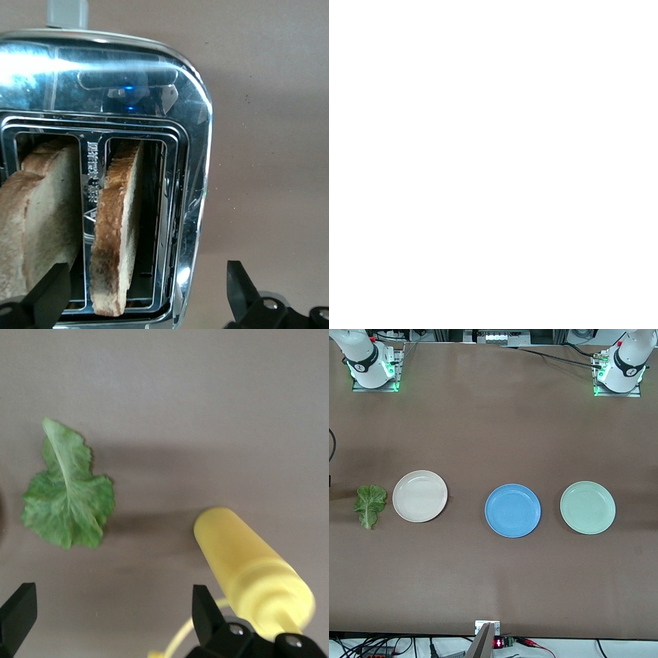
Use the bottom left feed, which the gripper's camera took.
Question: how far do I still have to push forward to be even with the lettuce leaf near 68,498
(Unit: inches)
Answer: 7.0

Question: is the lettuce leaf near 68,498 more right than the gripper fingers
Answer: No

